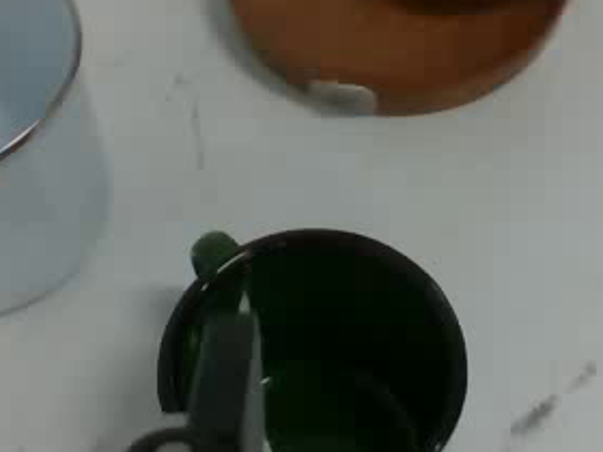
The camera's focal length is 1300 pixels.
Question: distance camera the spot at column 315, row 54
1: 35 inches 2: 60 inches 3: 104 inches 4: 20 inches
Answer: 4

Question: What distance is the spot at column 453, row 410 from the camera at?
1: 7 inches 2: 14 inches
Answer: 2

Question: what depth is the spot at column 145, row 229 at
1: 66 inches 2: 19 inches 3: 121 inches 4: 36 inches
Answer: 2

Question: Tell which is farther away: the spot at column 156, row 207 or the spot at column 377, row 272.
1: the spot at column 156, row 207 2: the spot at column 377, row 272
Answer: 1

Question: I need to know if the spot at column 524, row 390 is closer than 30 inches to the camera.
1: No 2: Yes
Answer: 2

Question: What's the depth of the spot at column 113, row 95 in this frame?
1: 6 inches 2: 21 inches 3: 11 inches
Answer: 2

